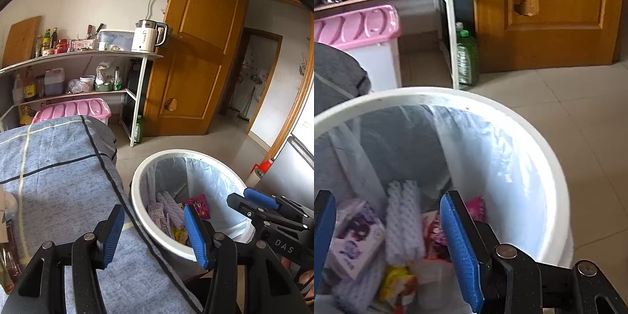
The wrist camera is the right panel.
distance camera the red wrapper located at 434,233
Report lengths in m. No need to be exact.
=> 0.28 m
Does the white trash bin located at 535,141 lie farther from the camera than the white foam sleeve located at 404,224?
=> No
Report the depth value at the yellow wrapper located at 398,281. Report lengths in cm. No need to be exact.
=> 25 cm
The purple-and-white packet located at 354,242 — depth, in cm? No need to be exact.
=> 24 cm
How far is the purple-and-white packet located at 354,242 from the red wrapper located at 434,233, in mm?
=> 81 mm
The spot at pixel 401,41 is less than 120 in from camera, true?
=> Yes
